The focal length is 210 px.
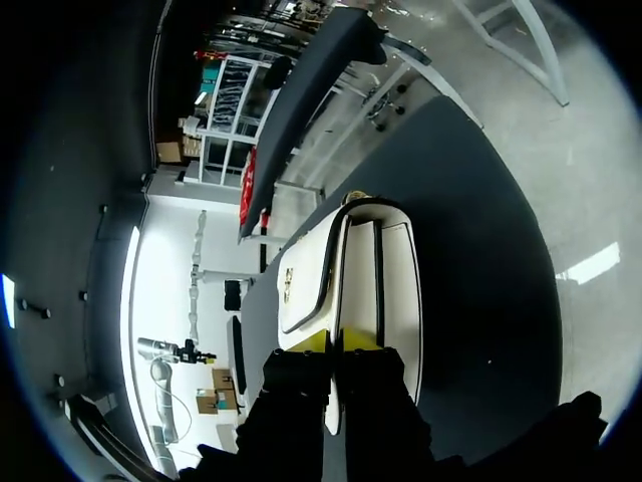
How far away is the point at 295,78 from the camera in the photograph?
0.769 metres

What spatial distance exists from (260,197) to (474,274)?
3.587 ft

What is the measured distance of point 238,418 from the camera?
7.487ft

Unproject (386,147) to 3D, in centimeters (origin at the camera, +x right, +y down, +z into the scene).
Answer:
(5.9, -11.3, 20.9)

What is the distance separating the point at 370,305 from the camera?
11.8 centimetres

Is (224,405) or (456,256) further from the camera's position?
(224,405)

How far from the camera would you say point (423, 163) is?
165mm

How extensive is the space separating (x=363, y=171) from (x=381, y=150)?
0.036 meters

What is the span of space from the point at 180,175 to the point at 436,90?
4.232 meters

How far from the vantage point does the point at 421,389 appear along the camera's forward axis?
0.134 m

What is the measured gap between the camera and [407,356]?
0.115m

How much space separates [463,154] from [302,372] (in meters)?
0.175

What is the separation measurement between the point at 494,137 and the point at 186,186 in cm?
439.1

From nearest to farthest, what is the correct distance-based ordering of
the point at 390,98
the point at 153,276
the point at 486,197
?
the point at 486,197
the point at 390,98
the point at 153,276

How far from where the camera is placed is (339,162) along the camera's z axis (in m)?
1.871

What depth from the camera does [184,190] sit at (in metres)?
3.149

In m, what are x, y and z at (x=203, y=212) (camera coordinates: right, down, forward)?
(-1.797, -0.518, 2.513)

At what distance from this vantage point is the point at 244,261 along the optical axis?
11.434 ft

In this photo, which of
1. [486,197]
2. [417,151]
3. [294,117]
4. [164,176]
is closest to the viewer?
[486,197]

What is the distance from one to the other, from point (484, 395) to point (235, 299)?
2.183 meters

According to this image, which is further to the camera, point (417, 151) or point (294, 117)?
point (294, 117)

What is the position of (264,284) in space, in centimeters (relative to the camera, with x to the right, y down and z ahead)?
(-20.4, 10.4, 60.3)

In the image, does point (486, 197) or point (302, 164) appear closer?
point (486, 197)
